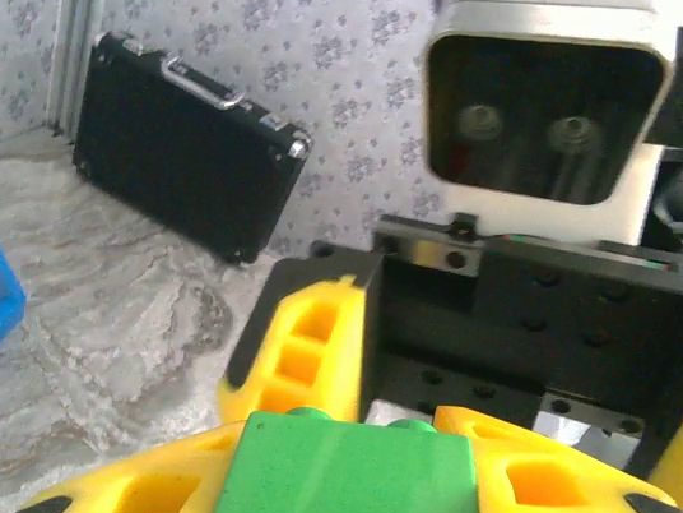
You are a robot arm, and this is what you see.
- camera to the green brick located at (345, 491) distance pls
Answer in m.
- 0.058 m or so.
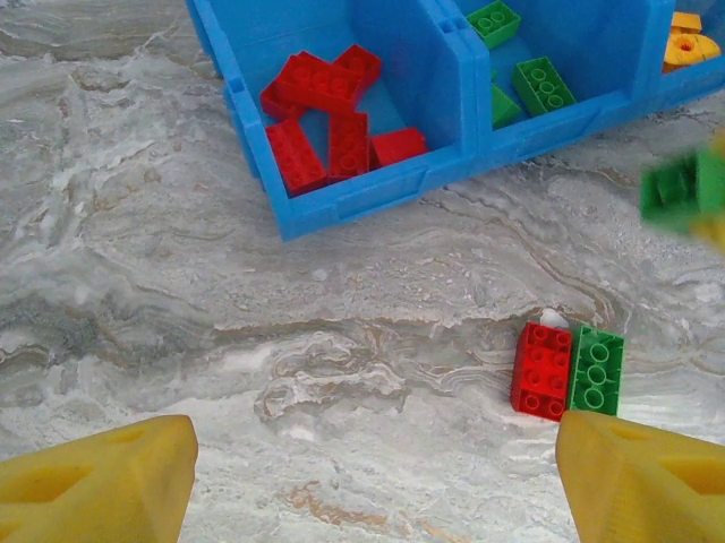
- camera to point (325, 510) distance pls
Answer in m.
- 0.282 m or so.
